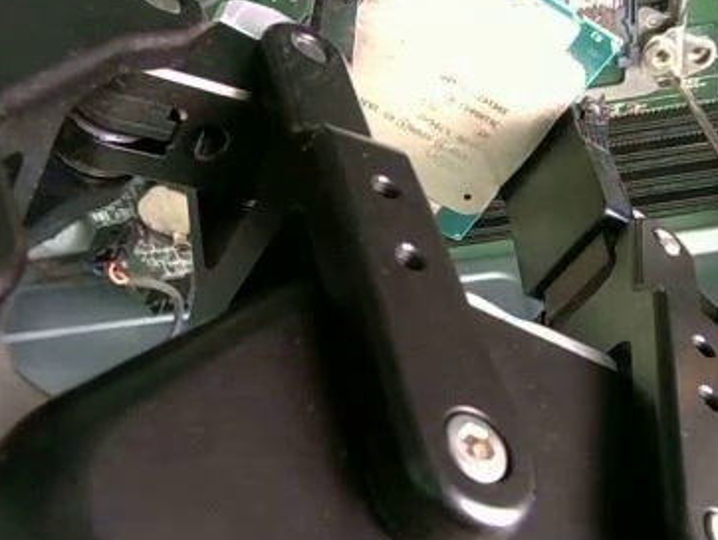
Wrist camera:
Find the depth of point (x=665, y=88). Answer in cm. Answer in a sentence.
In camera coordinates, point (x=665, y=88) has a depth of 20.9cm.
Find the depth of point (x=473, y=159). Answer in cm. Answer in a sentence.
In camera coordinates, point (x=473, y=159) has a depth of 15.2cm.
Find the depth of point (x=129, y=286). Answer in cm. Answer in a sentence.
In camera coordinates, point (x=129, y=286) has a depth of 27.0cm.
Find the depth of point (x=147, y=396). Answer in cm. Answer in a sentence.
In camera coordinates, point (x=147, y=396) has a depth of 6.7cm.
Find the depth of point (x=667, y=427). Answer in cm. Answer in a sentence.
In camera coordinates, point (x=667, y=427) has a depth of 8.4cm.
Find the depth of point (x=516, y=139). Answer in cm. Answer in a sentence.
In camera coordinates, point (x=516, y=139) has a depth of 14.9cm.
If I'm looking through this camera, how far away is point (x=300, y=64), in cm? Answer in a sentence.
As far as I can tell, point (x=300, y=64) is 11.5cm from the camera.
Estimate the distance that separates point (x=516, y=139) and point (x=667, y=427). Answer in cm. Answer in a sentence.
The straight-line distance between point (x=516, y=139) and point (x=667, y=427) is 7.7cm.
